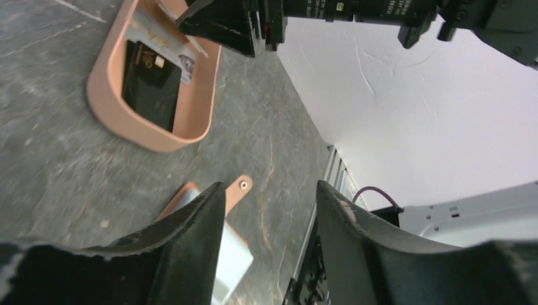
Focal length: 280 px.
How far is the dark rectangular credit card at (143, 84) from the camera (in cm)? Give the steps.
Actual size ≈ 5.6 cm
Edge pixels: (123, 82), (178, 90)
Size in the image = √((178 − 123)² + (90 − 82)²) = 56 px
Depth = focal length × actual size / size in the image = 280 × 5.6 / 56 = 28.0 cm
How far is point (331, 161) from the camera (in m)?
0.641
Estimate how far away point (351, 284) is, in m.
0.080
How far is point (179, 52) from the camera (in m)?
0.318
